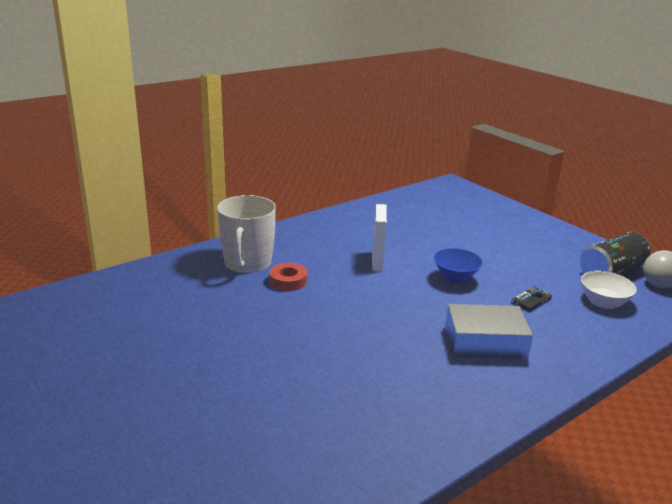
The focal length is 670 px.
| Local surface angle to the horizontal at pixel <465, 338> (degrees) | 89° |
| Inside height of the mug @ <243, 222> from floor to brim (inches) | 4 in |
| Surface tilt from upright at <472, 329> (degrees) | 88° |
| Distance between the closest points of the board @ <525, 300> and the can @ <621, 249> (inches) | 4 in |
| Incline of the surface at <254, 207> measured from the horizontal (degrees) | 88° |
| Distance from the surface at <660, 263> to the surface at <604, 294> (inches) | 4 in |
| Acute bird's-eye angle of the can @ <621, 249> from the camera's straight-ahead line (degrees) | 55° |
